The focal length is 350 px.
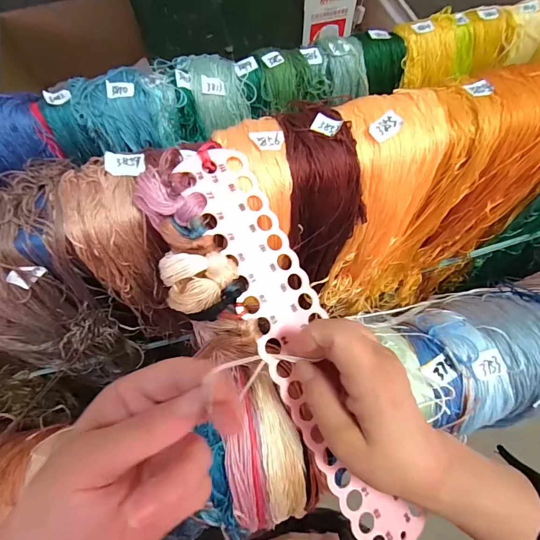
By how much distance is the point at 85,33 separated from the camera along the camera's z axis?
3.695ft

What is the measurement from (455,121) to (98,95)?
1.154 feet

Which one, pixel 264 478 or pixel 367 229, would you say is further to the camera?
pixel 367 229

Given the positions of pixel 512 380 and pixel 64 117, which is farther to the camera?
pixel 64 117

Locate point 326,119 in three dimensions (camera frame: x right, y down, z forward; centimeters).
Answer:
(4.3, -11.4, 27.0)

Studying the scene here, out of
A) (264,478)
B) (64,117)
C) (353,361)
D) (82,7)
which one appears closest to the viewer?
(353,361)

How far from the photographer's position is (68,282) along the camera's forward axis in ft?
0.908

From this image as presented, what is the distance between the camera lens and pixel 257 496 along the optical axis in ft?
0.764

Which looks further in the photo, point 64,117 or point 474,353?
point 64,117

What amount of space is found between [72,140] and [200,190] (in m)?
0.248

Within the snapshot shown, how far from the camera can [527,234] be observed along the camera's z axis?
18.11 inches

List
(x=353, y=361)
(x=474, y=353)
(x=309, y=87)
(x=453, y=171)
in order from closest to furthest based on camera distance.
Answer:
1. (x=353, y=361)
2. (x=474, y=353)
3. (x=453, y=171)
4. (x=309, y=87)

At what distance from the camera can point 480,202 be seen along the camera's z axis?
1.170 feet

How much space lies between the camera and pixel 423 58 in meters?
0.443

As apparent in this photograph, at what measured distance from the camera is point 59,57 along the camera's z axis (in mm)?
1118

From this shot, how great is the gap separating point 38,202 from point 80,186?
3.2 centimetres

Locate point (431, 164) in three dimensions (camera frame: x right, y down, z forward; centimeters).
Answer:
(13.2, -8.7, 29.0)

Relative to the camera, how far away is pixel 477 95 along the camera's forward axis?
11.28 inches

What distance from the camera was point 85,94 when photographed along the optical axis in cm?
38.1

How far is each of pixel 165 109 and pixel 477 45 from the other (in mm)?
399

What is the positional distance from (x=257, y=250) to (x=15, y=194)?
18.1 cm

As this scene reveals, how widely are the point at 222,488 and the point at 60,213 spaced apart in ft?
0.716

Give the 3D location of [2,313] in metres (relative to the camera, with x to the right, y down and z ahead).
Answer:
(-0.203, 0.033, 0.269)
